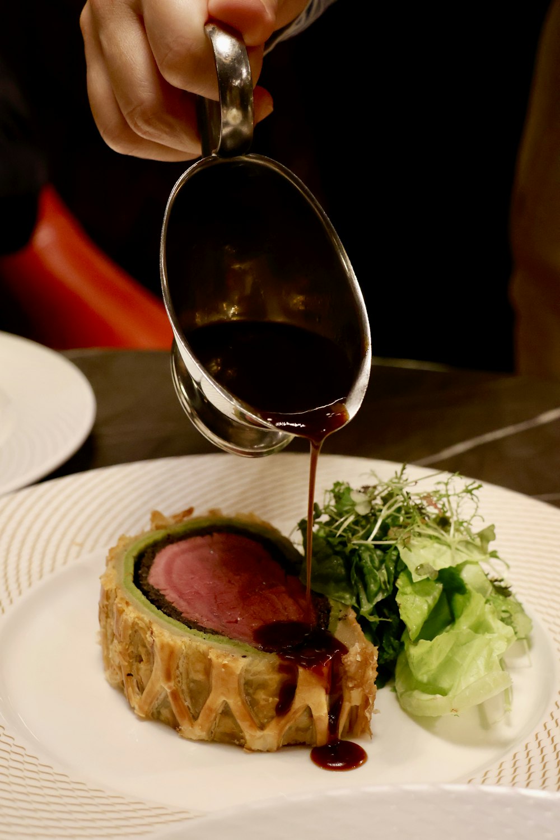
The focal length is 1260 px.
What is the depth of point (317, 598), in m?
0.427
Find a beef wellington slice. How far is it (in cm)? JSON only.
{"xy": [230, 635], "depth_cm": 41.2}
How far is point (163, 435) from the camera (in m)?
0.580
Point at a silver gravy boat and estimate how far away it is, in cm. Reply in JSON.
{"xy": [251, 261], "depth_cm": 41.4}
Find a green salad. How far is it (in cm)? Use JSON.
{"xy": [420, 587], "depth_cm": 42.2}
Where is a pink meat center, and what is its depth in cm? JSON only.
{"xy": [227, 584], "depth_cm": 43.9}
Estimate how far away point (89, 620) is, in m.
0.451
